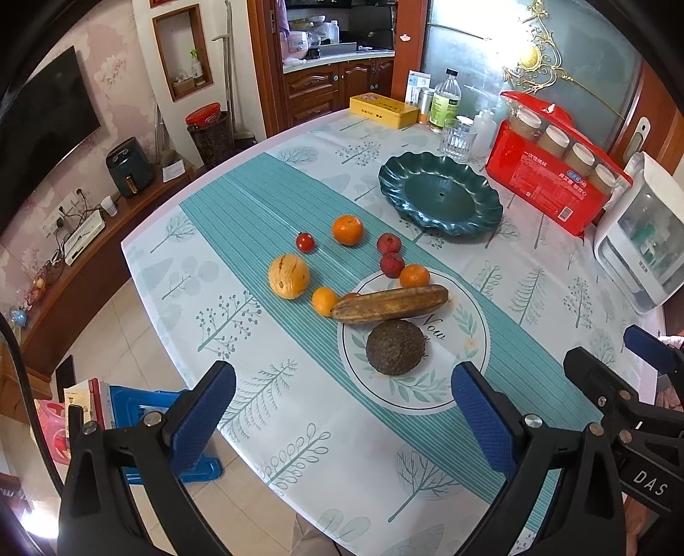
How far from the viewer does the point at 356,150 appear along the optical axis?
1.734 feet

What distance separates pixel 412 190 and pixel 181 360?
0.466m

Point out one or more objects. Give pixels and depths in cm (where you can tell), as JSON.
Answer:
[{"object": "empty dark green scalloped plate", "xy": [443, 199], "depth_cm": 43.7}, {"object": "brown banana", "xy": [390, 304], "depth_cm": 27.3}, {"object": "cherry tomato", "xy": [305, 242], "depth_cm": 36.5}, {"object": "blue stool", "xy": [141, 411]}, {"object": "yellow-orange passion fruit", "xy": [289, 276], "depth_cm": 30.5}, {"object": "dark avocado", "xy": [396, 347], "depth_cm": 24.9}]

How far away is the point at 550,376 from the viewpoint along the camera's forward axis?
278 millimetres

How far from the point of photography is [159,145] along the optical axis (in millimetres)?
1156

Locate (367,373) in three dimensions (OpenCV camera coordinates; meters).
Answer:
(0.031, 0.096, 0.294)

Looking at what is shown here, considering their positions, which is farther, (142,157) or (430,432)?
(142,157)

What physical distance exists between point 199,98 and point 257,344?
63.31 inches

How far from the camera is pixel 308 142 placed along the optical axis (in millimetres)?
550

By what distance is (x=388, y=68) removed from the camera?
150.7 centimetres

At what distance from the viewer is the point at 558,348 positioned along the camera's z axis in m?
0.298

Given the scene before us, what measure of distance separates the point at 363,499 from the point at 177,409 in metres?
0.252

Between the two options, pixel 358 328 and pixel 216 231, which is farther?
pixel 216 231

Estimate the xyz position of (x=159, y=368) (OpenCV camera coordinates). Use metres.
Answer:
(-0.880, 0.378, 1.015)

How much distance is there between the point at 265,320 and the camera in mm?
326

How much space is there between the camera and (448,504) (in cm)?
20.8

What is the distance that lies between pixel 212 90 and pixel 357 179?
141.1cm

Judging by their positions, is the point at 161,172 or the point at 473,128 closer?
the point at 473,128
